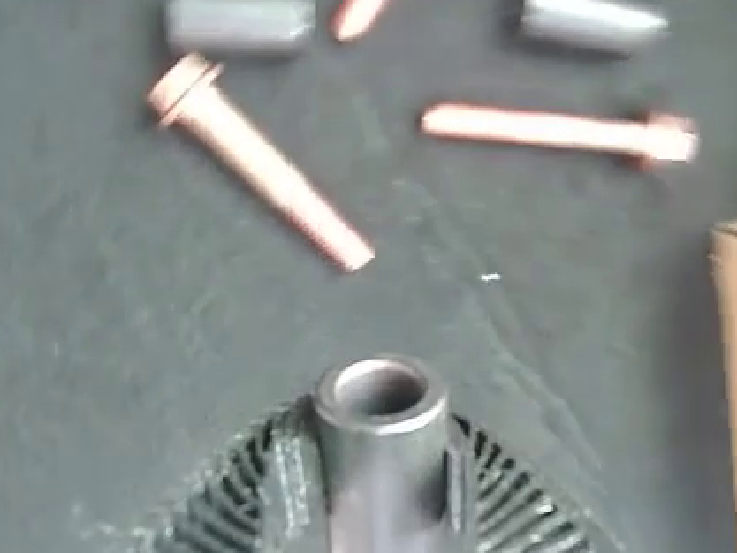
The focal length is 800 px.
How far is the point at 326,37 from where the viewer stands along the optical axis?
0.227 metres

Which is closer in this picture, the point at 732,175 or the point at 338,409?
the point at 338,409

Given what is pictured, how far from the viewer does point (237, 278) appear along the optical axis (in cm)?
23.8

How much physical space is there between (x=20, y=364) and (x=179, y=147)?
0.078m

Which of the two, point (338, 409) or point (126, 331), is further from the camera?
point (126, 331)

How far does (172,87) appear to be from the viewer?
0.722 feet

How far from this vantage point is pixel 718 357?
0.266 m

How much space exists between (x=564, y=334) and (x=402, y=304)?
0.055 m

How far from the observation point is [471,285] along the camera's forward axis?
0.249 metres

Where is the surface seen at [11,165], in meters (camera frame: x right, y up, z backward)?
(-0.097, 0.030, -0.223)

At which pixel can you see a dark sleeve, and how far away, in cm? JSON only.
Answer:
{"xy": [380, 493], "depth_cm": 11.8}

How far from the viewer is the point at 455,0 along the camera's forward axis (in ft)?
0.752

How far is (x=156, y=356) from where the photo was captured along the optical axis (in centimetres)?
24.0

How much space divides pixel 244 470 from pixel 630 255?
17.8 centimetres

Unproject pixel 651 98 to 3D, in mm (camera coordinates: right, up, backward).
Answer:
(86, 54, -243)

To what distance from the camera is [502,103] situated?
0.777 ft

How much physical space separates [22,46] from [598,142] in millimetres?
163
